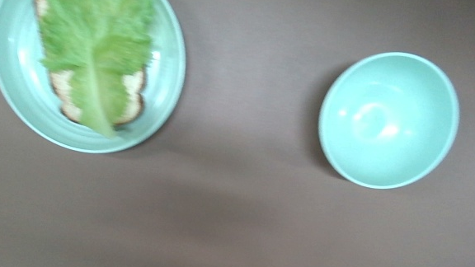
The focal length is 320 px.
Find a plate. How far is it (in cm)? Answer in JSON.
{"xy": [16, 49], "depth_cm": 33.8}
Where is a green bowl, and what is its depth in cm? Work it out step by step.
Position in the image: (389, 114)
Edge pixels: (389, 53), (389, 188)
Apparent size = 188 - 53 = 135 px
Actual size ≈ 13.5 cm
Distance = focal length * actual size / apparent size = 320 * 13.5 / 135 = 32.0 cm
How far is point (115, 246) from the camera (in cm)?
40.6
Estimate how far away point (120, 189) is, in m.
0.39
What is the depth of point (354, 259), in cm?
40.9
